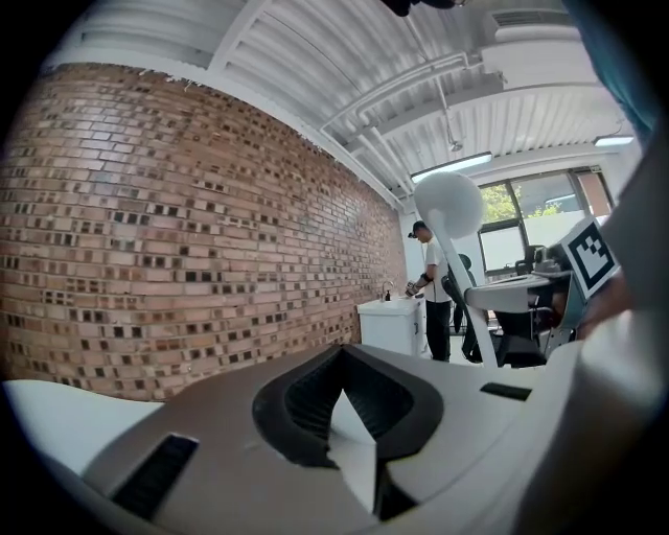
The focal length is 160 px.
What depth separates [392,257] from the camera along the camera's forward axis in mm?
2471

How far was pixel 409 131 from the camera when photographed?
1607mm

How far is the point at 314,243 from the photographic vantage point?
121.4cm

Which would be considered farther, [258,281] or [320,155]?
[320,155]

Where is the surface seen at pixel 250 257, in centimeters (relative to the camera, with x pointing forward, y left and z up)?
(82.1, 48.8, 3.2)

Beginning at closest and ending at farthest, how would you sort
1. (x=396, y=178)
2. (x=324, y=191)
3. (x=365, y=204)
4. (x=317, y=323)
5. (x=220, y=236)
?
(x=220, y=236), (x=317, y=323), (x=324, y=191), (x=365, y=204), (x=396, y=178)

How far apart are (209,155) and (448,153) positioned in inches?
120.15

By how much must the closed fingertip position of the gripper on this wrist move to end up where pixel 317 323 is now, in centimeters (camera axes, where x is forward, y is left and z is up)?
(101.6, 15.6, -39.6)

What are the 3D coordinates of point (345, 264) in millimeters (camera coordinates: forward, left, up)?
(1484, -79, -15)

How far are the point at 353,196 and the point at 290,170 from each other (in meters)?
0.90

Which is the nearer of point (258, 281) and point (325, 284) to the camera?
point (258, 281)

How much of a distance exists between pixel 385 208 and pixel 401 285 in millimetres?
1387

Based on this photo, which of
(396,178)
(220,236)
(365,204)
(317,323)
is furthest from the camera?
(396,178)

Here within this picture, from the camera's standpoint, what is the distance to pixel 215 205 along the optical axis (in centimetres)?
69.0

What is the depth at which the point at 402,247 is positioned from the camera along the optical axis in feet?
9.84

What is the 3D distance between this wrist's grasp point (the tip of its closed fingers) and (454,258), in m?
0.18

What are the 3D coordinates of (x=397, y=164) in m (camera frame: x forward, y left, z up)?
(1.927, -0.852, 1.392)

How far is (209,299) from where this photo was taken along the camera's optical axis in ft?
2.06

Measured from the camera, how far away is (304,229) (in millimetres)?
1156

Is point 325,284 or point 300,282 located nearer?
point 300,282

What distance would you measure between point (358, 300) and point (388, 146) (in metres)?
1.85

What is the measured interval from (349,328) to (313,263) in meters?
0.71

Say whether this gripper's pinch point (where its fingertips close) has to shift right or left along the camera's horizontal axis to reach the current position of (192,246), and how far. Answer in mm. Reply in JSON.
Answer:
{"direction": "left", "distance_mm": 695}

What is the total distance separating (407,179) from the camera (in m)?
2.34

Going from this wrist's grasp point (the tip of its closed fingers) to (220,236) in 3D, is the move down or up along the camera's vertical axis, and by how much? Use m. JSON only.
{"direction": "up", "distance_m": 0.191}

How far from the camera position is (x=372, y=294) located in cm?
181.5

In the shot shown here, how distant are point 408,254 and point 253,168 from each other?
9.595ft
